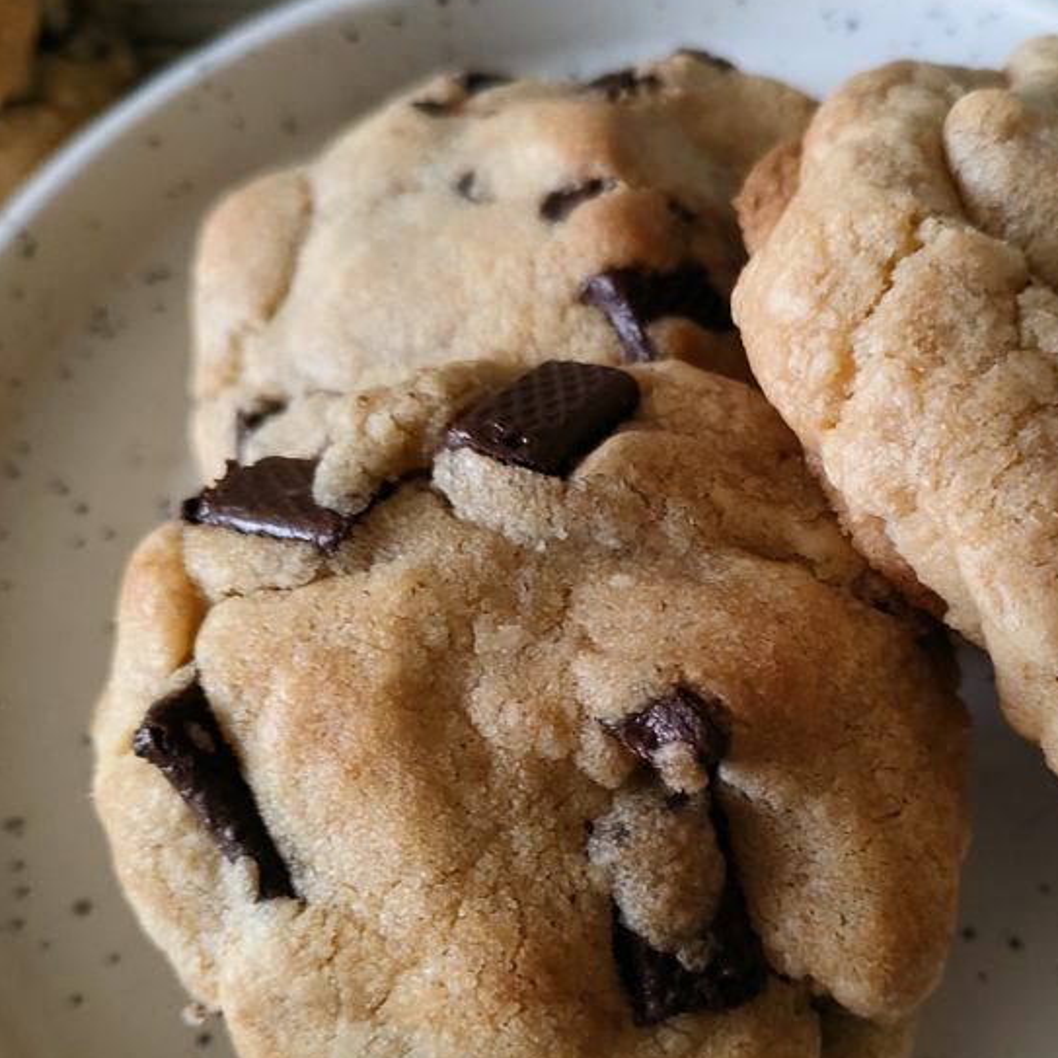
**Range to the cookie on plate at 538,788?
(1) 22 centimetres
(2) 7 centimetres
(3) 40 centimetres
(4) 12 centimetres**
(1)

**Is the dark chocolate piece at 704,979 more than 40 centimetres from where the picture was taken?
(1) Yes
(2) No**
(2)

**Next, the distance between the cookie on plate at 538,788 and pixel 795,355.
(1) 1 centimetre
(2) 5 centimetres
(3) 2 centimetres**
(2)

